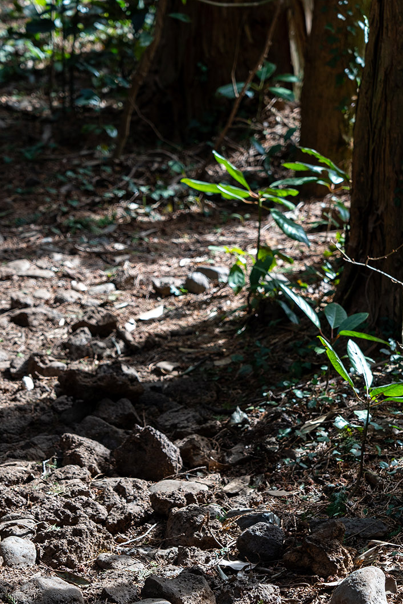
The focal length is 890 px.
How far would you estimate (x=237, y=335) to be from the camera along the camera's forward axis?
326 centimetres

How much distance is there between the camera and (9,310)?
3.63 meters

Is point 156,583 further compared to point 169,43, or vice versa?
point 169,43

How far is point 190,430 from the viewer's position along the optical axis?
2746 mm

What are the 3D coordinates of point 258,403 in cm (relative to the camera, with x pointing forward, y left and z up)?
(281, -18, -32)

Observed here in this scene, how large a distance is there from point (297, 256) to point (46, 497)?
1.80 metres

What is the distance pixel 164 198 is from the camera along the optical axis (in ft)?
15.1

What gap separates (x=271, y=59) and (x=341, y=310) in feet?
9.28

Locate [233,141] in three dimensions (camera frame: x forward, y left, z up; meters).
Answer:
(4.92, -0.18, 0.89)

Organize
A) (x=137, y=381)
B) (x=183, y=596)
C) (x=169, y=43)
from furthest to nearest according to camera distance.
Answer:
1. (x=169, y=43)
2. (x=137, y=381)
3. (x=183, y=596)

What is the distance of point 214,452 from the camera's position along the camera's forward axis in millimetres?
2582

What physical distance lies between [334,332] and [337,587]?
3.68 feet

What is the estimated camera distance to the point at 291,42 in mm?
4927

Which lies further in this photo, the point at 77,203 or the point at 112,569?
the point at 77,203

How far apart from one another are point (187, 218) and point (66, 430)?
6.24 ft

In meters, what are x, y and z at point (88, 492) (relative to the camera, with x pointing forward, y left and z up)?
(2.40, 0.30, -0.51)

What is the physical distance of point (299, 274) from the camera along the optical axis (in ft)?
11.7

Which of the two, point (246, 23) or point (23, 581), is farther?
point (246, 23)

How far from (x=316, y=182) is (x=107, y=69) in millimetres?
2142

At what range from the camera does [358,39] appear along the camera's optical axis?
401 centimetres

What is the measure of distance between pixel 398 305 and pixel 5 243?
2119 millimetres

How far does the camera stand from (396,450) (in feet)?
8.05

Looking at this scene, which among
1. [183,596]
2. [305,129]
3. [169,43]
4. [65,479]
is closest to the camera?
[183,596]
